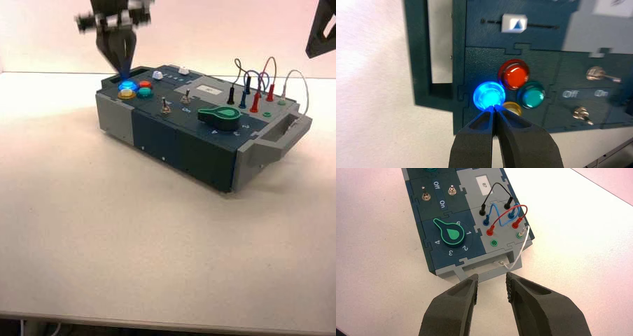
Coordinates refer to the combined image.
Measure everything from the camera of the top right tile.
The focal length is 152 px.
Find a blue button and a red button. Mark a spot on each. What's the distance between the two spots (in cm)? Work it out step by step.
Blue button: at (489, 96), depth ~ 14.8 cm
Red button: at (513, 73), depth ~ 14.5 cm
Difference across the image ~ 3.1 cm
Depth difference = 14.8 - 14.5 = 0.3 cm
Total distance = sqrt(difference across the image**2 + depth difference**2) = sqrt(3.1**2 + 0.3**2) = 3.1 cm
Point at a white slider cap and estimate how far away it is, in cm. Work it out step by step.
Location: (514, 23)
Opposite edges: (501, 23), (527, 23)
Size in pixels = 527 - 501 = 26 px
Physical size ~ 2.1 cm
Distance = focal length * physical size / size in pixels = 152 * 2.1 / 26 = 12.3 cm
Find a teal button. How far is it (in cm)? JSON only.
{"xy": [531, 97], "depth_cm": 16.0}
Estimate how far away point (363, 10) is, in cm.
17.7
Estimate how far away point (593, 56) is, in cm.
16.6
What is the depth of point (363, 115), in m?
0.228
